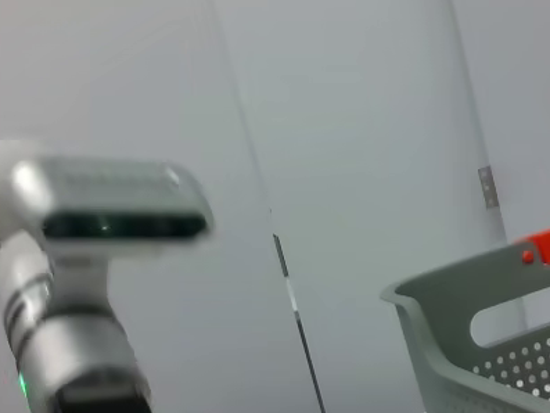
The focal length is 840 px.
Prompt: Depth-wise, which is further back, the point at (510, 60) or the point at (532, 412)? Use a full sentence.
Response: From the camera's viewpoint, the farther of the point at (510, 60) and the point at (532, 412) is the point at (510, 60).

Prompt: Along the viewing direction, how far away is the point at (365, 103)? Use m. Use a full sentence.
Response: The estimated depth of the point at (365, 103) from the camera is 0.942 meters.

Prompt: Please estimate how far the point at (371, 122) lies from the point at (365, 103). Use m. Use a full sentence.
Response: Measured in 3D, the distance from the point at (371, 122) to the point at (365, 103) is 0.023 meters.

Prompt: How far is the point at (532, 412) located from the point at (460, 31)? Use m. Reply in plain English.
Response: Straight-line distance, the point at (532, 412) to the point at (460, 31): 0.614 meters.

